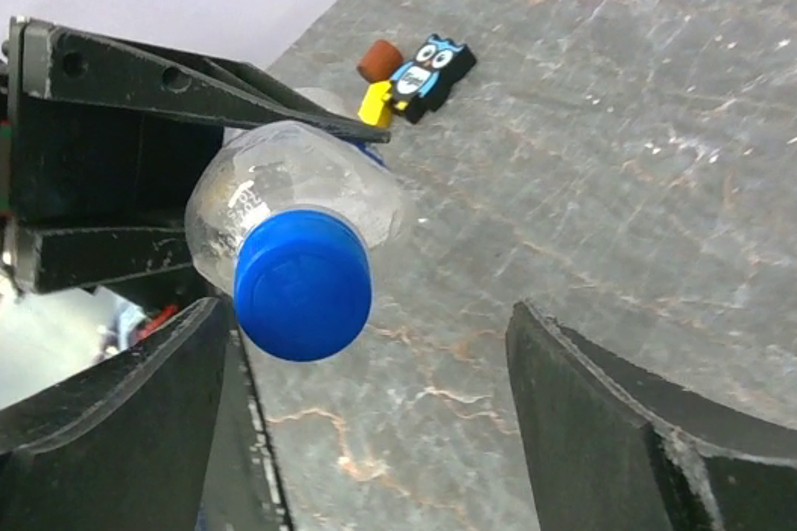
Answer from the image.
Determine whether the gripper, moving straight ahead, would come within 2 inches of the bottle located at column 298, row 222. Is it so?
Yes
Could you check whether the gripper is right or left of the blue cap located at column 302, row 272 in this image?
right
